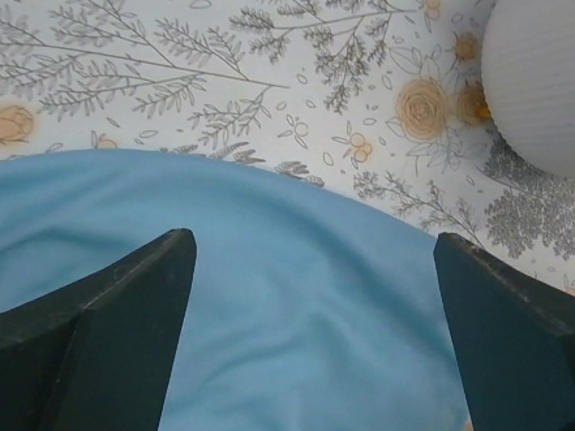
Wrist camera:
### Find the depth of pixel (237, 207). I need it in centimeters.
27.7

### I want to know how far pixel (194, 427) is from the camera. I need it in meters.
0.275

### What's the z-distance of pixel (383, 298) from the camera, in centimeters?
29.6

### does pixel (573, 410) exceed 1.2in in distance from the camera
yes

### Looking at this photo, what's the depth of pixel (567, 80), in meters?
0.250

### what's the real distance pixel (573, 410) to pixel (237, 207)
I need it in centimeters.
21.9

